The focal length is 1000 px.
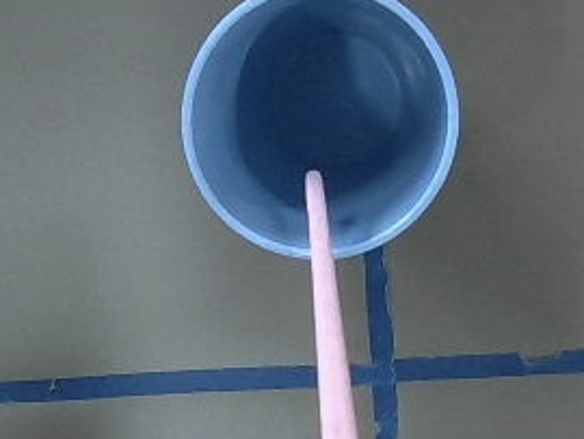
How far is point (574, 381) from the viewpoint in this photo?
1.300 ft

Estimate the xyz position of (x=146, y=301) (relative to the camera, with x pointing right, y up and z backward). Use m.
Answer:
(-0.060, -0.034, -0.408)

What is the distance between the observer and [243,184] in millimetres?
319

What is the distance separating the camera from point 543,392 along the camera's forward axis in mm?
398

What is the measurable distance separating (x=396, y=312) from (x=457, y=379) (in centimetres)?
3.7

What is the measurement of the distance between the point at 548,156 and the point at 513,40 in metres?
0.046

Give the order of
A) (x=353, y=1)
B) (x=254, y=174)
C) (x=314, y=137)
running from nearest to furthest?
(x=353, y=1) < (x=254, y=174) < (x=314, y=137)

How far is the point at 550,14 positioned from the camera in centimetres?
37.1

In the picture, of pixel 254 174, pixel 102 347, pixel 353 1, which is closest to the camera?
pixel 353 1

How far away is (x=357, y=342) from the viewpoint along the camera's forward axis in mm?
402

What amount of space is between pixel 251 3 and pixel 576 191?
16.9 cm

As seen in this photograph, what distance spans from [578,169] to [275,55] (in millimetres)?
122

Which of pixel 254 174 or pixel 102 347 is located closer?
pixel 254 174

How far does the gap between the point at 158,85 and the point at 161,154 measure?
2.7 cm

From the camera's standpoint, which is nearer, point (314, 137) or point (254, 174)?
point (254, 174)

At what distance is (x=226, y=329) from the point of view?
16.03 inches

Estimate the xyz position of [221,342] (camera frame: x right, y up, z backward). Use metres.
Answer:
(-0.029, -0.051, -0.408)

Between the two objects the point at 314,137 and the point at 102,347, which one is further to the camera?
the point at 102,347

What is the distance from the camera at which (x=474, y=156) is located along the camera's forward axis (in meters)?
0.383

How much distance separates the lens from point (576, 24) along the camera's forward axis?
370 mm

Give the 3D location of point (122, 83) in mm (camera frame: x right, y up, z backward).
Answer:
(-66, 53, -392)

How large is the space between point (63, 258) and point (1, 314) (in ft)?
0.124

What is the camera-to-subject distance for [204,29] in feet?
1.262
